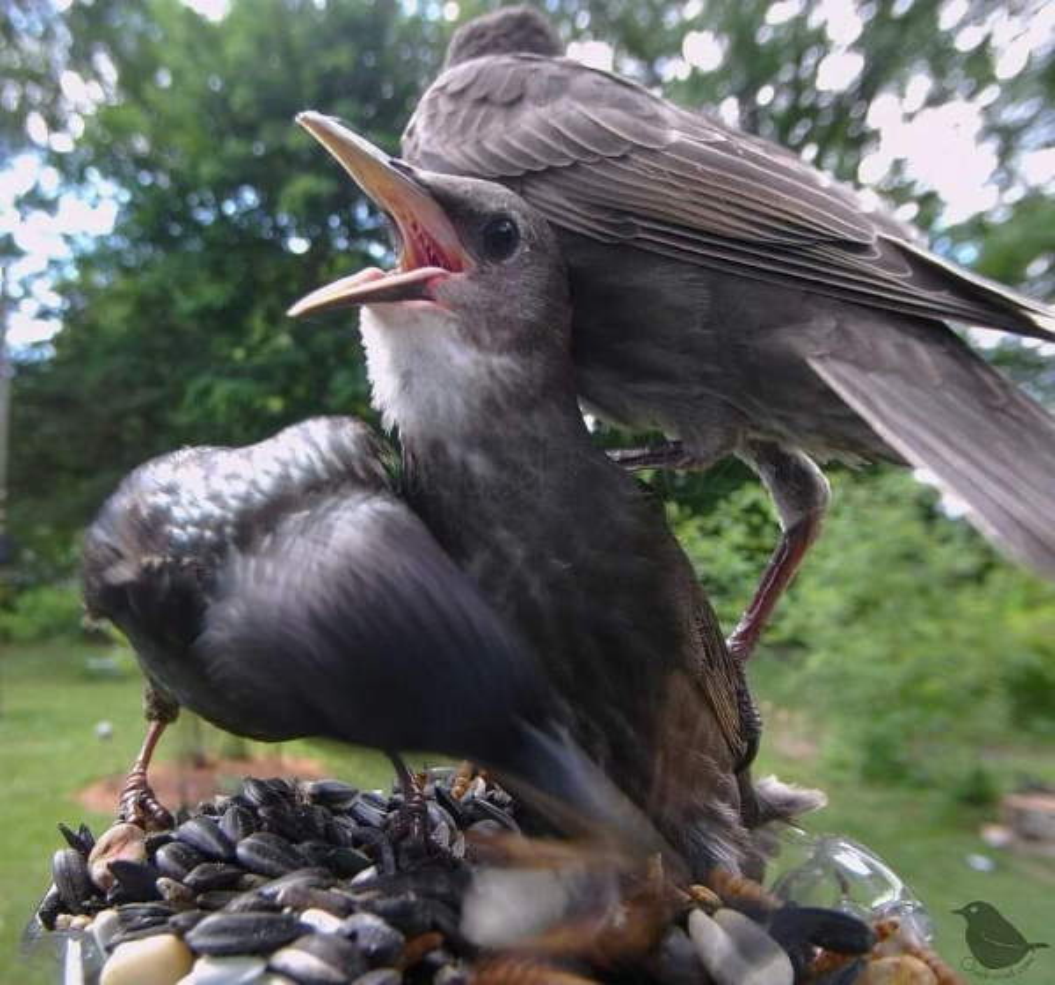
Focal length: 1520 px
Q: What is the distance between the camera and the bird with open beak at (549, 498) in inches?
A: ~10.9 in
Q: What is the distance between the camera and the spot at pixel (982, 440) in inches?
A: ~11.1 in
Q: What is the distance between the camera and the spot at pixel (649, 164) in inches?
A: ~13.3 in
